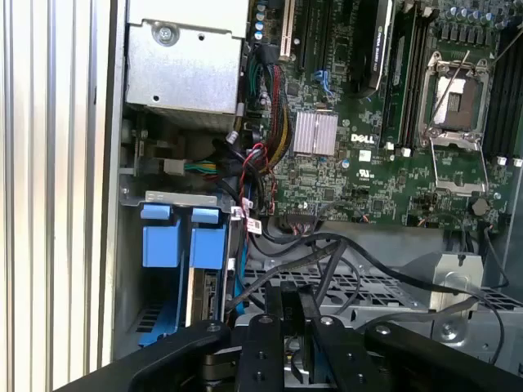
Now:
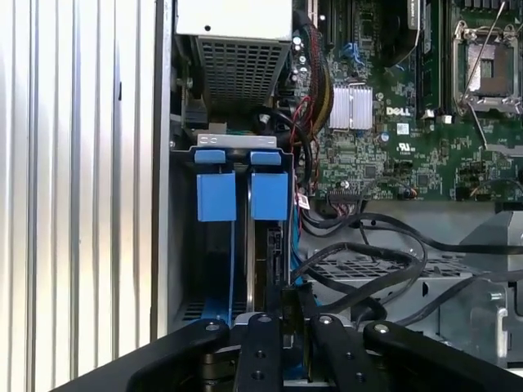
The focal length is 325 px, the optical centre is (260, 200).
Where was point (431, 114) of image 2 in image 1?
[391, 147]
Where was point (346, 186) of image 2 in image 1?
[304, 207]
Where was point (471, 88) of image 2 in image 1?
[436, 121]
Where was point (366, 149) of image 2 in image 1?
[327, 172]
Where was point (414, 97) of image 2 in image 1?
[380, 126]
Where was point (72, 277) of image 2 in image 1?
[46, 271]
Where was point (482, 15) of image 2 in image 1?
[458, 47]
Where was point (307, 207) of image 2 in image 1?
[259, 231]
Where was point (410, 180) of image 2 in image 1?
[366, 205]
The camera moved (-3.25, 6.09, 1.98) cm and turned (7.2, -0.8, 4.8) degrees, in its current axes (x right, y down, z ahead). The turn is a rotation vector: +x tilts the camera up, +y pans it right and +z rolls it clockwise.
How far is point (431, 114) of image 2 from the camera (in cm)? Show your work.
In image 1: (391, 147)
Lens distortion: small
Corrected for the turn = (391, 147) rotated by (-7.2, 0.8, -4.8) degrees = (391, 177)
Disparity in y = 177 - 114 = 63 px
Pixels from centre = 177 - 200 = -23 px
Depth = (focal length * move down - pixels from centre * move ahead) / disparity = (325 * 6.09 - (-23) * 1.98) / 63 = (1979.25 - (-45.54)) / 63 = 2024.79 / 63 = 32.1 cm
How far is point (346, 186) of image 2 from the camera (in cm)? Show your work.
In image 1: (304, 207)
Lens distortion: small
Corrected for the turn = (304, 207) rotated by (-7.2, 0.8, -4.8) degrees = (311, 244)
Disparity in y = 244 - 186 = 58 px
Pixels from centre = 244 - 200 = 44 px
Depth = (focal length * move down - pixels from centre * move ahead) / disparity = (325 * 6.09 - 44 * 1.98) / 58 = (1979.25 - 87.12) / 58 = 1892.13 / 58 = 32.6 cm
